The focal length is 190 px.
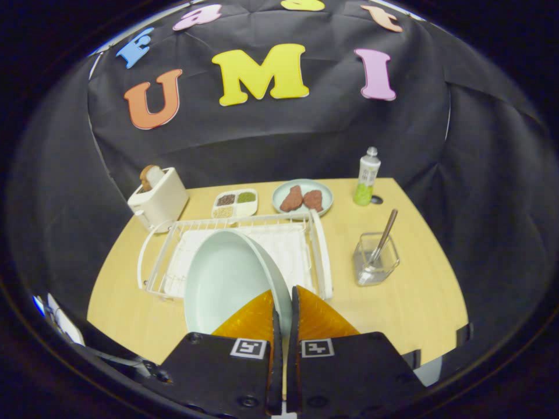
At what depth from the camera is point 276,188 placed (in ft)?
2.172

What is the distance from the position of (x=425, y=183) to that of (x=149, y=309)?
4.252ft

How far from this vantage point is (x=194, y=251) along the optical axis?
47.5 centimetres

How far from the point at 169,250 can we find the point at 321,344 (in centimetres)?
55.8

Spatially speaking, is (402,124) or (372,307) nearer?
(372,307)

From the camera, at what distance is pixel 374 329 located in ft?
0.862

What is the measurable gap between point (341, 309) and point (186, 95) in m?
0.930

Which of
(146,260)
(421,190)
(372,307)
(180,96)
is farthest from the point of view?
(421,190)

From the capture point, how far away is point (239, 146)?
716 millimetres

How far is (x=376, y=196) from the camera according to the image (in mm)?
598

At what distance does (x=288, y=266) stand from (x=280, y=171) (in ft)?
1.678

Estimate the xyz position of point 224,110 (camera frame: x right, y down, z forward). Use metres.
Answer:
(-0.217, -0.438, 0.606)

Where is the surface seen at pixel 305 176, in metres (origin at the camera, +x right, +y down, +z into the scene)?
(0.113, -0.170, 0.811)

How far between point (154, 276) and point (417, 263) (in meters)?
0.658

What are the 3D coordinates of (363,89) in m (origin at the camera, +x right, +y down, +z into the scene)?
(0.315, -0.538, 0.523)

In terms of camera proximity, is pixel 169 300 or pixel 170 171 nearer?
pixel 169 300

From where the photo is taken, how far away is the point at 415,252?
39.4 centimetres

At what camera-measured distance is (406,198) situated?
58.3cm

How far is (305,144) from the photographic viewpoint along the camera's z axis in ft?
2.328

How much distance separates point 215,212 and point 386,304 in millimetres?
595

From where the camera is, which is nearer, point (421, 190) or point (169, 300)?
point (169, 300)

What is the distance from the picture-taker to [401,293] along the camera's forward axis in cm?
31.4

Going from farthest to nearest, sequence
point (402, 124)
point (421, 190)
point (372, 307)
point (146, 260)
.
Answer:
point (421, 190)
point (402, 124)
point (146, 260)
point (372, 307)
